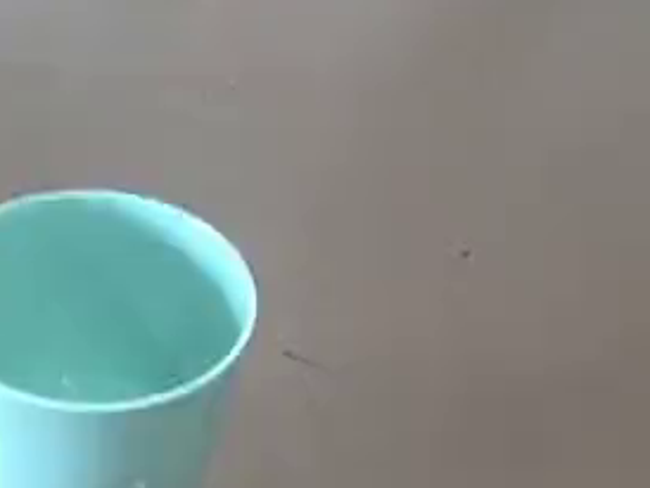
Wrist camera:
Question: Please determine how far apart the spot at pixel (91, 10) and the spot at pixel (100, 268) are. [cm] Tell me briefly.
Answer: Around 32 centimeters, point to point.

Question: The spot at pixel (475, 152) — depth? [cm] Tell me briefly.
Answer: Maybe 46 centimeters.

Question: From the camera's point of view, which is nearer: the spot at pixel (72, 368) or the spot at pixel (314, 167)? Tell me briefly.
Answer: The spot at pixel (72, 368) is closest.

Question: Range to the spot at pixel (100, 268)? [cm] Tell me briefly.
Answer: Looks like 25 centimeters.

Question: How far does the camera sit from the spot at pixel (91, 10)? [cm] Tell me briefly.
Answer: Roughly 52 centimeters from the viewpoint.

